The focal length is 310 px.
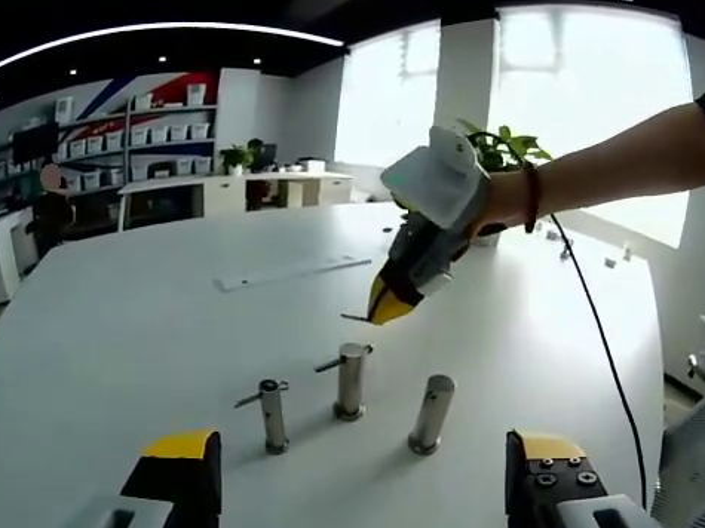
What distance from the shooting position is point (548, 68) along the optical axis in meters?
1.872

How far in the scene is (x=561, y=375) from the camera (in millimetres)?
295

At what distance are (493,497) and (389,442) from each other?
93 mm

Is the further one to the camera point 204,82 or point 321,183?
point 204,82

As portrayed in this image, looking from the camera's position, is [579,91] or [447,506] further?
[579,91]

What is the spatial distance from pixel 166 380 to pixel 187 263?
1.150 feet

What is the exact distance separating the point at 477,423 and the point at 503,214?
0.604 feet

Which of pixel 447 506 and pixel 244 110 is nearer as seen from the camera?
pixel 447 506

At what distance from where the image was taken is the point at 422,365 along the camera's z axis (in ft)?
1.027

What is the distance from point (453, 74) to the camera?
260.3cm

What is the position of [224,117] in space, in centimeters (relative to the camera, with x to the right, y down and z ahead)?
(-208.6, -246.4, 450.5)

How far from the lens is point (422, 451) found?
0.203 m

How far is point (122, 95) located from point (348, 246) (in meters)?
5.321

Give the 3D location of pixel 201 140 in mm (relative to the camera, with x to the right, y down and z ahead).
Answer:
(-2386, -2028, 4328)

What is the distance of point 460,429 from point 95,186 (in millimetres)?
5273

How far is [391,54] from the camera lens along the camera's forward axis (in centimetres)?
332.6

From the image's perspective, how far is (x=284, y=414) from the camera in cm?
23.3

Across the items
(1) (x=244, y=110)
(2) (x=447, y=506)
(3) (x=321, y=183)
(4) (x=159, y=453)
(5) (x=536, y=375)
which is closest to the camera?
(4) (x=159, y=453)

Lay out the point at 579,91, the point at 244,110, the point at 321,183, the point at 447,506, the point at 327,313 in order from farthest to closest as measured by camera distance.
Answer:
the point at 244,110, the point at 321,183, the point at 579,91, the point at 327,313, the point at 447,506

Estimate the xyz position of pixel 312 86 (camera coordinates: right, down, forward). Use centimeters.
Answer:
(-65.9, -296.6, 461.0)

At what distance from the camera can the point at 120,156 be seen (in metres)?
3.609

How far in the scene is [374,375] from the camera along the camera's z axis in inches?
11.48

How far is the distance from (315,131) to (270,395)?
16.570 feet
